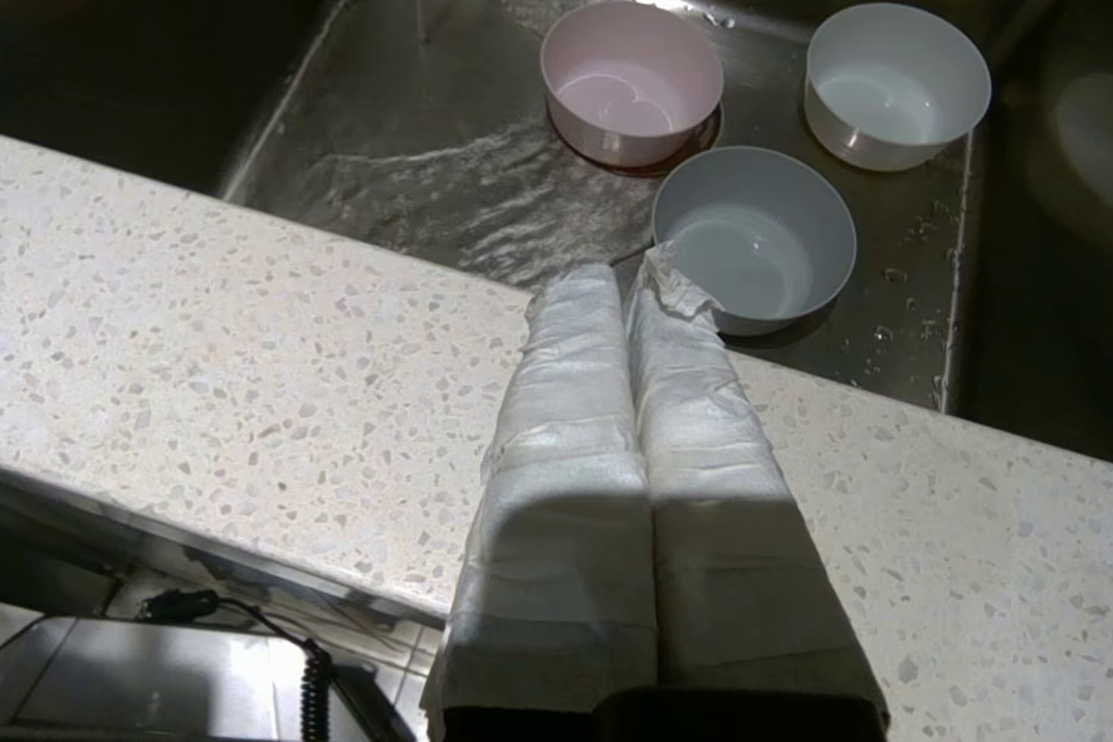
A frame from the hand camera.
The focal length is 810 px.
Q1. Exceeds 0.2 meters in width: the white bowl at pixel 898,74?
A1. no

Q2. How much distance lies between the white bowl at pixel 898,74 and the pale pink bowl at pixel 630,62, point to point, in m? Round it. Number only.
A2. 0.18

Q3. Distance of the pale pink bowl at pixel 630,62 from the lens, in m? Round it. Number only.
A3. 0.56

